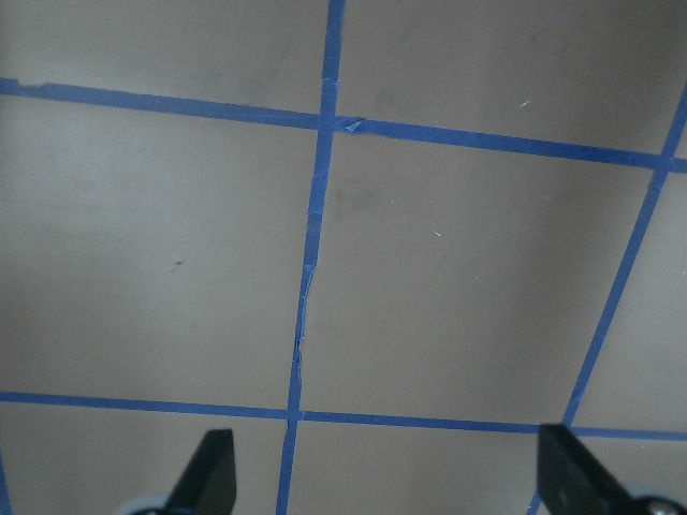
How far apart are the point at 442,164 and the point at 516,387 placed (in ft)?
0.66

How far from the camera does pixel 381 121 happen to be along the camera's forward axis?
1.050ft

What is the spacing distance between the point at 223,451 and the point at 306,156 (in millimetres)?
227

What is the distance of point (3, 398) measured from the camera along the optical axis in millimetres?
387

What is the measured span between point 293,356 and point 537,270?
0.20 meters

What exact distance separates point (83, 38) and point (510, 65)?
10.16 inches

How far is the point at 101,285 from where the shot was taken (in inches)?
13.95

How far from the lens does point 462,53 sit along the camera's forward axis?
306mm

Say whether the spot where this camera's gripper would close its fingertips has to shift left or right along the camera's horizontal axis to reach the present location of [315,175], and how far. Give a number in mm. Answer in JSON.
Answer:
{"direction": "left", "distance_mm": 32}

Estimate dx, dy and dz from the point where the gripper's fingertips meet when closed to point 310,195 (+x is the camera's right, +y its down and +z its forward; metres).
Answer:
(-0.035, -0.101, 0.176)

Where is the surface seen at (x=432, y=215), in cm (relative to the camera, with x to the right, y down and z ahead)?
(6.1, -3.1, 34.7)

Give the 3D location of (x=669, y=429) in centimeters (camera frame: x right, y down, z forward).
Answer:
(28.7, 15.1, 43.8)

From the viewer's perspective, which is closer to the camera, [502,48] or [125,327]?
[502,48]

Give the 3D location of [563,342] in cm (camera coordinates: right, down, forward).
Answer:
(17.3, 6.6, 39.5)

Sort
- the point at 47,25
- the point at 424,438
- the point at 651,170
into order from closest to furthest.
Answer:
the point at 47,25 → the point at 651,170 → the point at 424,438

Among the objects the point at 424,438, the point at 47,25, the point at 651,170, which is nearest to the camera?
the point at 47,25

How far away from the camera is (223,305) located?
366 mm

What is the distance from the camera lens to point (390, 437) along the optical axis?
42.4 cm

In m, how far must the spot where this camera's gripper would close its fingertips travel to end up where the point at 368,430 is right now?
0.27

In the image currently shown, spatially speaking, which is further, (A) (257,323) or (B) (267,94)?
(A) (257,323)

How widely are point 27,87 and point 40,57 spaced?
0.02m

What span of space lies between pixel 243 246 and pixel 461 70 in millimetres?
184

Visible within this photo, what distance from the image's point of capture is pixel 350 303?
14.60 inches

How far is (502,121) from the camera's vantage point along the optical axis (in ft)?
1.06

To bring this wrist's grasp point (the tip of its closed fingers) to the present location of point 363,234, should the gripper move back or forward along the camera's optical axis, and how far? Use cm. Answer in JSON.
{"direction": "forward", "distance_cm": 18.9}

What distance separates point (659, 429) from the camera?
0.44 meters

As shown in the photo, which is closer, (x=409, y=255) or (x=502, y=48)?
(x=502, y=48)
